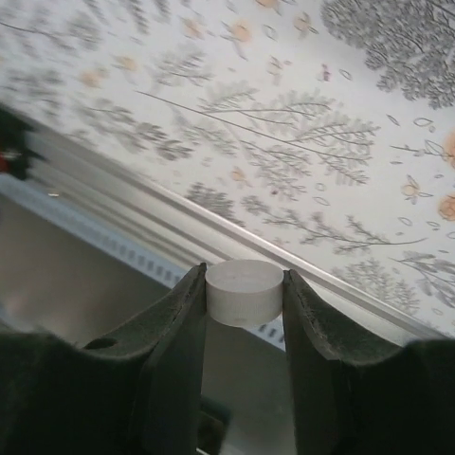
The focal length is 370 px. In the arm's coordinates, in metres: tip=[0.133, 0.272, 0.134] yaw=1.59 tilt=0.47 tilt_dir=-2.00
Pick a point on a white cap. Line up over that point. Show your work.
White cap: pixel (243, 286)
Going straight down, the gripper lands at: (245, 273)
Error right in the image: about 0.003 m
Error up in the image: about 0.004 m
Image right, in the arm's axes = (cos(yaw), sin(yaw)) = (cos(1.59), sin(1.59)) = (-0.019, 1.000)
Image up, in the arm's axes = (-sin(yaw), cos(yaw)) = (-1.000, -0.019)
Move = error right * image right + error up * image up = 0.003 * (-0.019, 1.000) + 0.004 * (-1.000, -0.019) = (-0.004, 0.003) m
New position = tip + move = (0.133, 0.272) + (-0.004, 0.003) = (0.129, 0.275) m
Length of the move = sqrt((-0.004)^2 + 0.003^2) = 0.005 m
Lined up already (within 0.02 m)? 0.005 < 0.02, so yes
